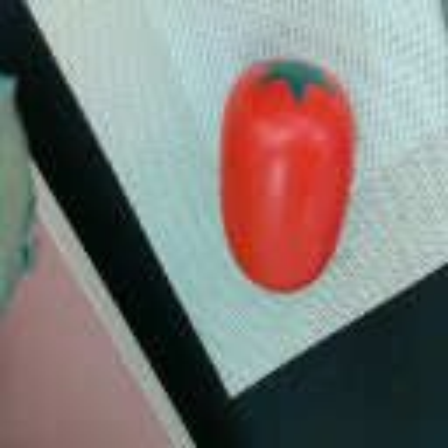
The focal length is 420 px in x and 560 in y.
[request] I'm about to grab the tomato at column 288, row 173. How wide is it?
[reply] 4.2cm
